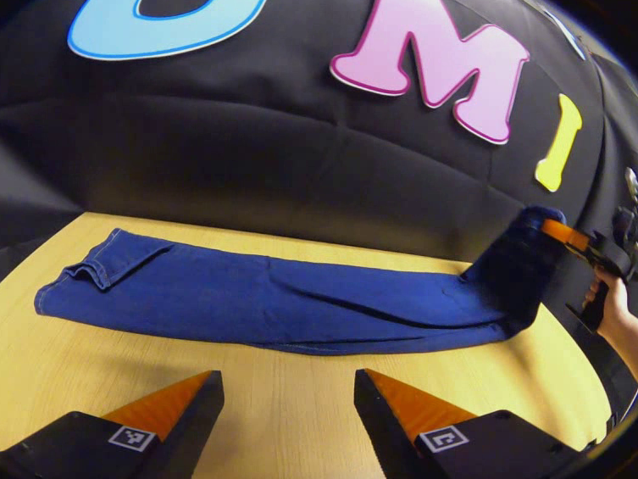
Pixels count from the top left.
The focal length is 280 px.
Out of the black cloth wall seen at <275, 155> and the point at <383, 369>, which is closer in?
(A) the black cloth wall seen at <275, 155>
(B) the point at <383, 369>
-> B
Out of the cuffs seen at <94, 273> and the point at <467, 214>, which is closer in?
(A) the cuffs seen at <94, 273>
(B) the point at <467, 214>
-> A
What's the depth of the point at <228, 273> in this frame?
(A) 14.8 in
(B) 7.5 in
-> A
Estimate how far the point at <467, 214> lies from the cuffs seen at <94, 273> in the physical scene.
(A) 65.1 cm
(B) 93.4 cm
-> A
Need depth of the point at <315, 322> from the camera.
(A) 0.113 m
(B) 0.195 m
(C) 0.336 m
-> C
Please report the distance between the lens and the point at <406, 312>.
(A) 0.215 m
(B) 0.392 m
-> B
